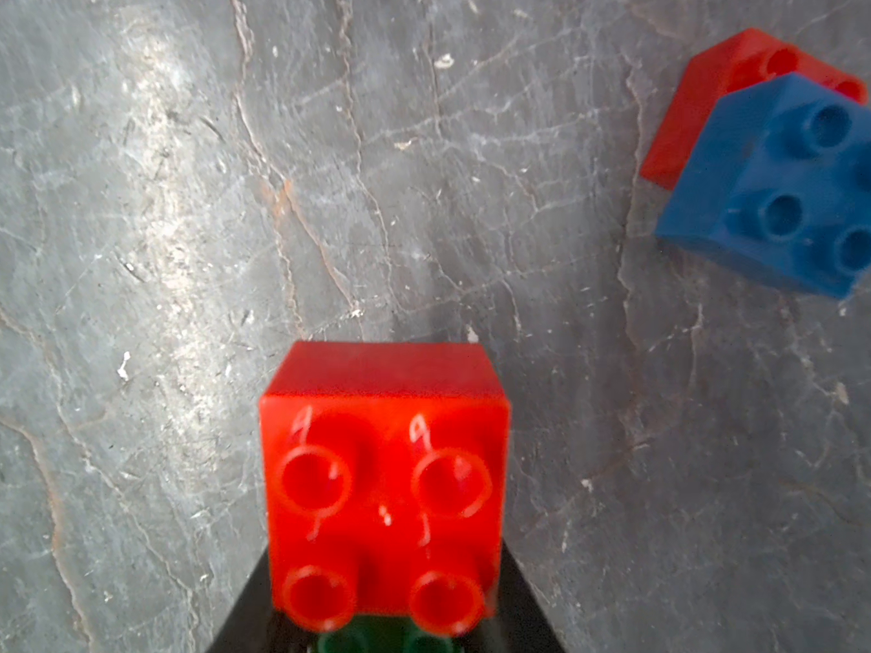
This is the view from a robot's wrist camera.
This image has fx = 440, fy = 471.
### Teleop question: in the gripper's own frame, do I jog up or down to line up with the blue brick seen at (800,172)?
To aim directly at the blue brick seen at (800,172), the end effector must shift, in its own frame, up.

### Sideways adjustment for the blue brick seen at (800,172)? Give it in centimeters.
The left-right offset of the blue brick seen at (800,172) with respect to the end effector is 8.1 cm right.

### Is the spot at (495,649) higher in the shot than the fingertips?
No.

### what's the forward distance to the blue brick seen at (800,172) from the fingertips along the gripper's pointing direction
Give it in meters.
In the gripper's forward direction, the gap from the tips to the blue brick seen at (800,172) measures 0.024 m.

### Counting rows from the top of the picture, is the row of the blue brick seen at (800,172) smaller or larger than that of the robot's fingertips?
The row number is smaller for the blue brick seen at (800,172).

